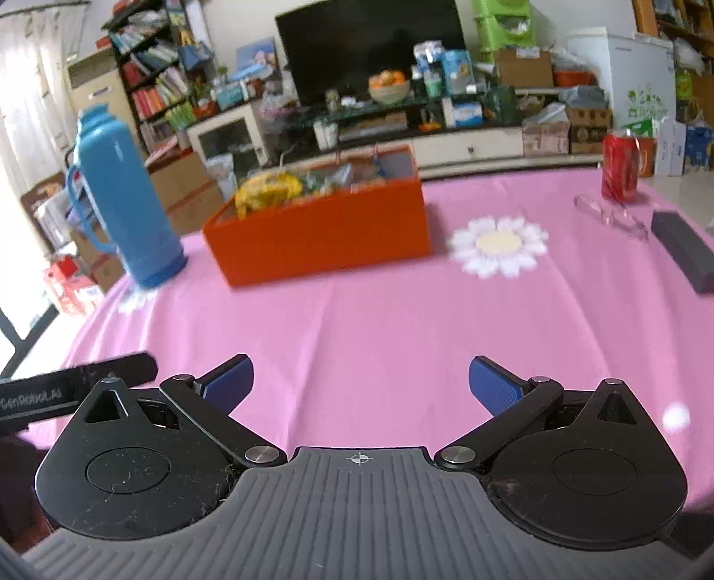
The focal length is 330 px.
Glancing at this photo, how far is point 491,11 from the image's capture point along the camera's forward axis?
1309 mm

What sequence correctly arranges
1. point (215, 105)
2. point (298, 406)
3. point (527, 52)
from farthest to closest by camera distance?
point (215, 105) → point (527, 52) → point (298, 406)

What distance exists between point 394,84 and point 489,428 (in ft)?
5.644

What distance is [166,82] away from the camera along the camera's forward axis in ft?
5.559

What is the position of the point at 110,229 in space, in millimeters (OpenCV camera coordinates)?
(-463, -92, 475)

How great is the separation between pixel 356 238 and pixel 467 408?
23.4 cm

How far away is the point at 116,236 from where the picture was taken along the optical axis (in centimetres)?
48.2

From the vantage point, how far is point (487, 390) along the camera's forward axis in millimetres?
111

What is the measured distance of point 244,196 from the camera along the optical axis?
0.451 metres

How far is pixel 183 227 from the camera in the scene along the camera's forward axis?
150.1 centimetres

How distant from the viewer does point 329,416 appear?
9.71 inches

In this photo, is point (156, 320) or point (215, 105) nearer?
point (156, 320)

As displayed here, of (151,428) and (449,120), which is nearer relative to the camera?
(151,428)

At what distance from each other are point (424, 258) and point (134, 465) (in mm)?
378

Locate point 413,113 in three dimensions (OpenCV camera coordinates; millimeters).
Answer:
(263, -877, 1591)

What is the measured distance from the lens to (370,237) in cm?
38.7

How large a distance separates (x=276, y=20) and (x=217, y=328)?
76.94 inches

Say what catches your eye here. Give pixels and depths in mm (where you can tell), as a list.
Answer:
- red can [620,167]: 372 mm
- orange box [321,234]: 389 mm
- yellow bag [267,190]: 445 mm
- tall blue thermos [122,200]: 466 mm
- dark flat block [682,249]
